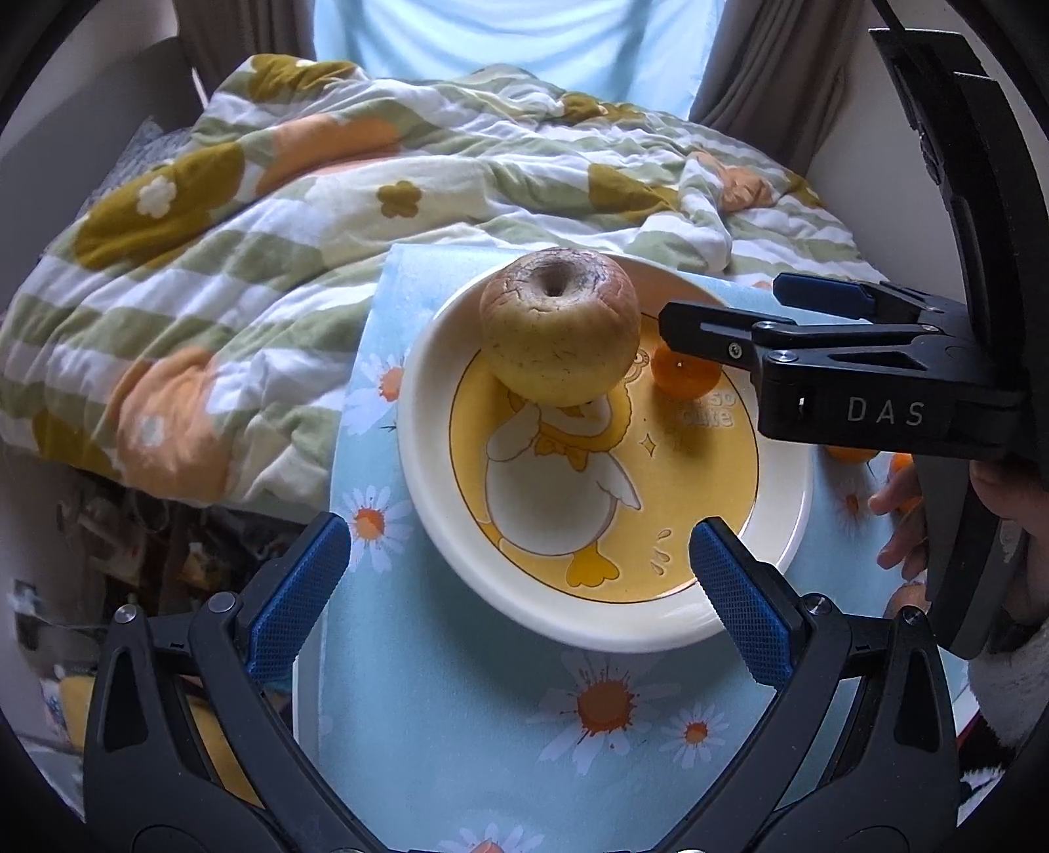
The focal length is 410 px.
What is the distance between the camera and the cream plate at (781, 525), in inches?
Estimated at 6.1 inches.

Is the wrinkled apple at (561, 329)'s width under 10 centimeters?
yes

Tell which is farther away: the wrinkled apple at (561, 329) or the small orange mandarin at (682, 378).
It would be the small orange mandarin.

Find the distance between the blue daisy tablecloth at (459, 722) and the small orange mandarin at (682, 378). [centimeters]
Best guess: 19.1 centimeters.

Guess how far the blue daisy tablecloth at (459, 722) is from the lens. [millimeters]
125 millimeters or so.

